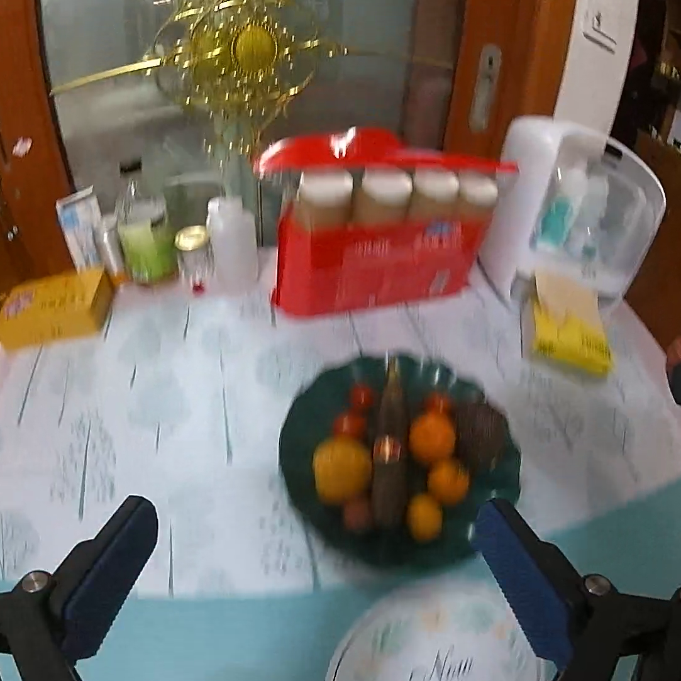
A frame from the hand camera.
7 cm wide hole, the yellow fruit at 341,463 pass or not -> yes
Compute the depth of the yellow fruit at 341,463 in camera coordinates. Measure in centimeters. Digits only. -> 31.9
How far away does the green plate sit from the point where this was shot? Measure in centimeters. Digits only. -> 39.0
